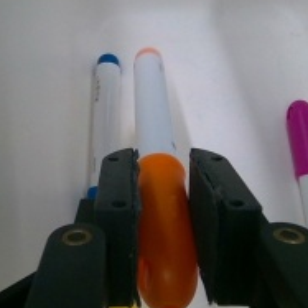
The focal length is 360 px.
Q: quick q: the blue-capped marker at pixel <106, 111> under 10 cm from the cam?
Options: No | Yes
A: No
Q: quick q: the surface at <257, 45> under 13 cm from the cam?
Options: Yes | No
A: No
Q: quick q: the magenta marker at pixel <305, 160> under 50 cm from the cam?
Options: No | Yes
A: Yes
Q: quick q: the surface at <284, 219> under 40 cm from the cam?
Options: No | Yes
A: Yes
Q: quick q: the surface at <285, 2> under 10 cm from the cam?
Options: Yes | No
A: No
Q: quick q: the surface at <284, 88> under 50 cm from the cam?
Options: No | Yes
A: Yes
